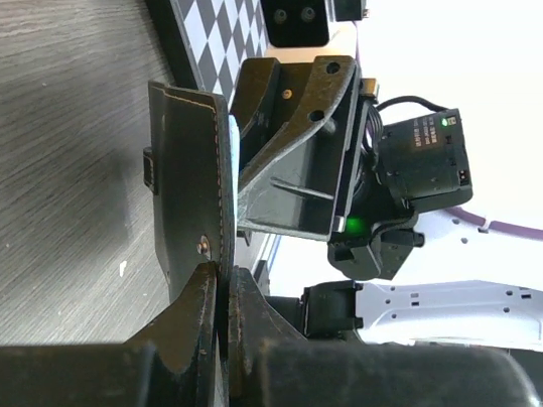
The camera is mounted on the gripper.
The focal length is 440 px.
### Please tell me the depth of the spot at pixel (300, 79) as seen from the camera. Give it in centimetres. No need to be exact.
25

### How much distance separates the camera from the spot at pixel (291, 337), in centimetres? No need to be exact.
8

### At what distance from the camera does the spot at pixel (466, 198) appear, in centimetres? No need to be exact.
32

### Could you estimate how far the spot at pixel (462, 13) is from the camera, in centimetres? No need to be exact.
65

